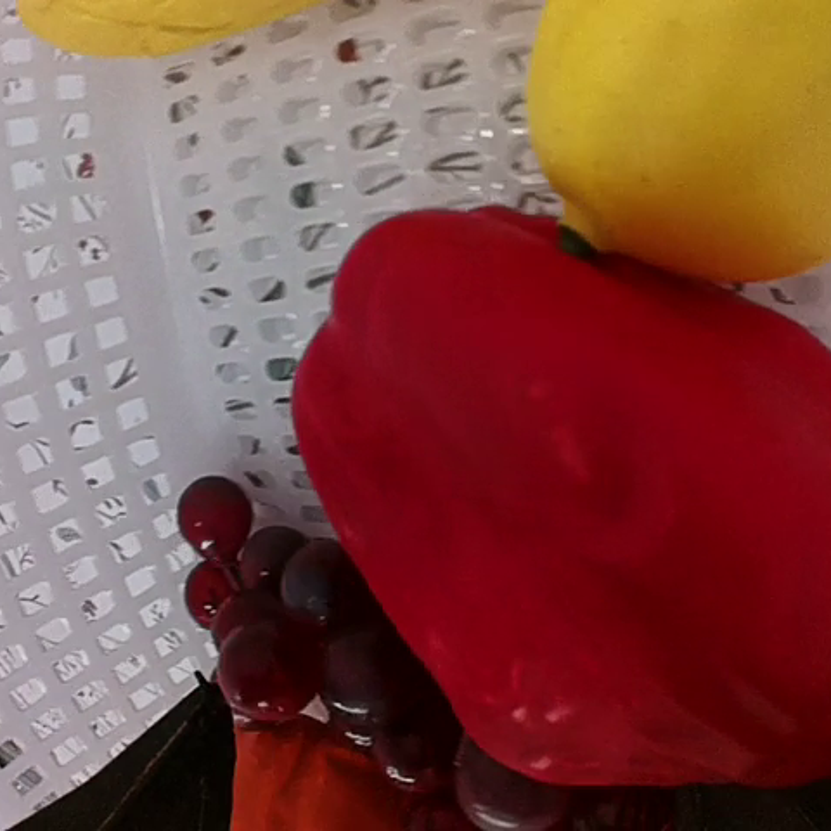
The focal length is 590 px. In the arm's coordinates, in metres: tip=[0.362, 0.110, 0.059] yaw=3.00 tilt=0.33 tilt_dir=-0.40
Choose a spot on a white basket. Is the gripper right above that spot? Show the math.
White basket: at (116, 241)
Spot straight below the gripper: (512, 555)
Error right in the image: about -0.098 m
Error up in the image: about 0.079 m
Image right, in the arm's axes = (cos(yaw), sin(yaw)) = (cos(3.00), sin(3.00)) = (-0.990, 0.141)
Image up, in the arm's axes = (-sin(yaw), cos(yaw)) = (-0.141, -0.990)
Move = error right * image right + error up * image up = -0.098 * (-0.990, 0.141) + 0.079 * (-0.141, -0.990) = (0.086, -0.092) m
Goal = tip + move = (0.362, 0.110) + (0.086, -0.092) = (0.448, 0.018) m
Distance to move = sqrt(0.086^2 + (-0.092)^2) = 0.126 m
Lined up (within 0.02 m)? 0.126 >= 0.02, so no
